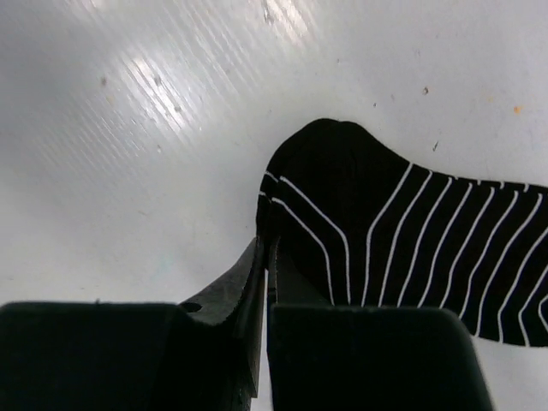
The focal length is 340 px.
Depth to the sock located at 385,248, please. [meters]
0.167 meters or so.
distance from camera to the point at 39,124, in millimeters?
I'd estimate 153 millimeters.
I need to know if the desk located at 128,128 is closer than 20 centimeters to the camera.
yes
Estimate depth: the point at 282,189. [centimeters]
The depth is 15.5 centimeters.
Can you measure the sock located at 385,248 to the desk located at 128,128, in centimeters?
Around 13.5 centimeters.
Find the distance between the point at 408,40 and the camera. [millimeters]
I'd say 140 millimeters.
